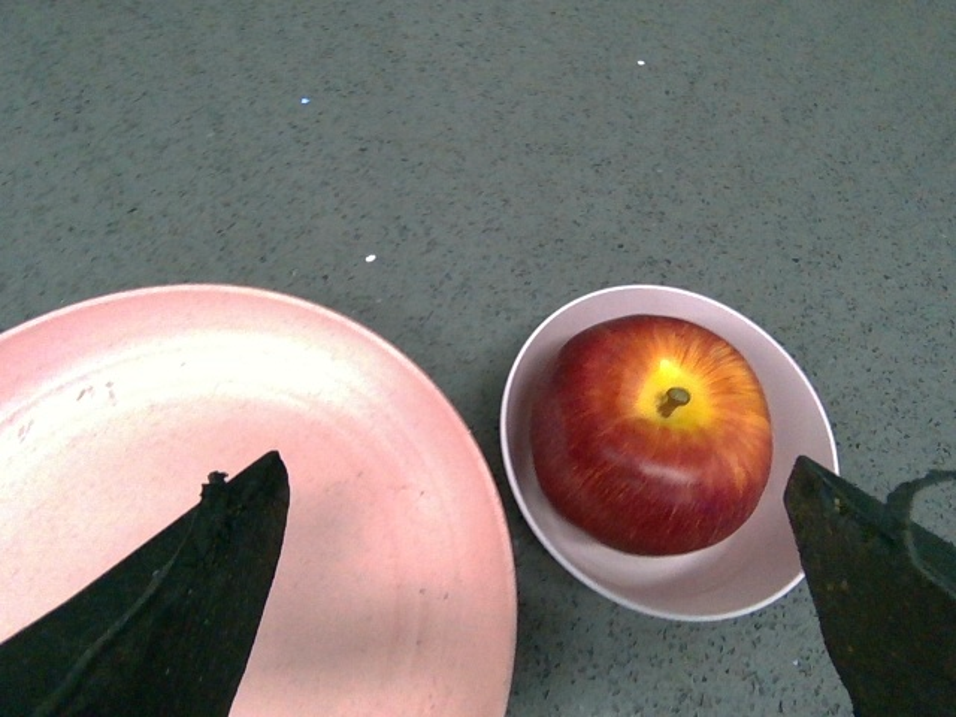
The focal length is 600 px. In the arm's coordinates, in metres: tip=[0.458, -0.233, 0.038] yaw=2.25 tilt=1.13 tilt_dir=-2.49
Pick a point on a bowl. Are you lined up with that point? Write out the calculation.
Bowl: at (732, 578)
Where the gripper would land if it went straight down: (475, 621)
Error right in the picture: about 0.084 m
Error up in the picture: about 0.013 m
Picture right, in the arm's axes = (cos(yaw), sin(yaw)) = (cos(2.25), sin(2.25)) = (-0.628, 0.778)
Picture up, in the arm's axes = (-sin(yaw), cos(yaw)) = (-0.778, -0.628)
Move = error right * picture right + error up * picture up = 0.084 * (-0.628, 0.778) + 0.013 * (-0.778, -0.628) = (-0.063, 0.057) m
Target = tip + move = (0.458, -0.233) + (-0.063, 0.057) = (0.395, -0.176) m
Distance to move = sqrt((-0.063)^2 + 0.057^2) = 0.085 m
Lined up (within 0.02 m)? 0.085 >= 0.02, so no
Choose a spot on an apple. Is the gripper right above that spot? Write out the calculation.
Apple: at (652, 439)
Where the gripper would land if it went straight down: (475, 621)
Error right in the picture: about 0.046 m
Error up in the picture: about 0.039 m
Picture right, in the arm's axes = (cos(yaw), sin(yaw)) = (cos(2.25), sin(2.25)) = (-0.628, 0.778)
Picture up, in the arm's axes = (-sin(yaw), cos(yaw)) = (-0.778, -0.628)
Move = error right * picture right + error up * picture up = 0.046 * (-0.628, 0.778) + 0.039 * (-0.778, -0.628) = (-0.059, 0.011) m
Target = tip + move = (0.458, -0.233) + (-0.059, 0.011) = (0.399, -0.222) m
Distance to move = sqrt((-0.059)^2 + 0.011^2) = 0.060 m
Lined up (within 0.02 m)? 0.060 >= 0.02, so no
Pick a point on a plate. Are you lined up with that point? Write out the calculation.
Plate: at (141, 392)
Where the gripper would land if it went straight down: (475, 621)
Error right in the picture: about -0.130 m
Error up in the picture: about 0.078 m
Picture right, in the arm's axes = (cos(yaw), sin(yaw)) = (cos(2.25), sin(2.25)) = (-0.628, 0.778)
Picture up, in the arm's axes = (-sin(yaw), cos(yaw)) = (-0.778, -0.628)
Move = error right * picture right + error up * picture up = -0.130 * (-0.628, 0.778) + 0.078 * (-0.778, -0.628) = (0.021, -0.150) m
Target = tip + move = (0.458, -0.233) + (0.021, -0.150) = (0.479, -0.383) m
Distance to move = sqrt(0.021^2 + (-0.150)^2) = 0.151 m
Lined up (within 0.02 m)? 0.151 >= 0.02, so no
